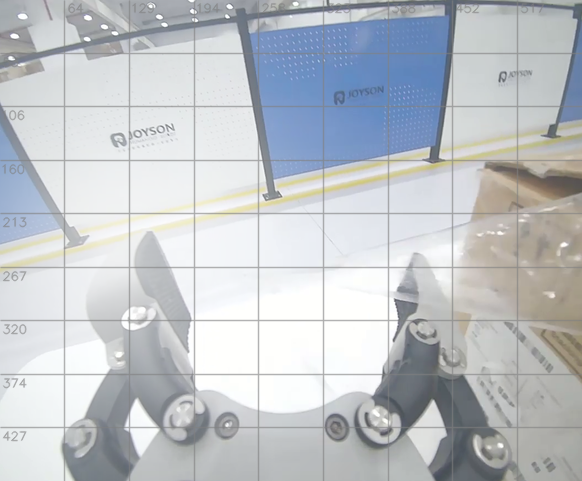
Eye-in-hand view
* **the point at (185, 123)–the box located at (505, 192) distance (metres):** 1.88
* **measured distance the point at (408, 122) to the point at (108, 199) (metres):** 2.30
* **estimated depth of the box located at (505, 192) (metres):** 0.12
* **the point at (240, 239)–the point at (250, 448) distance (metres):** 1.59
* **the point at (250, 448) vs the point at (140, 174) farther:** point at (140, 174)
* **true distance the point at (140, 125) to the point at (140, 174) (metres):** 0.32
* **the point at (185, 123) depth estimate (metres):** 1.66
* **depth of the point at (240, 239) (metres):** 1.62
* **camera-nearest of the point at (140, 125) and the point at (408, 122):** point at (140, 125)
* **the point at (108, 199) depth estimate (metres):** 1.77
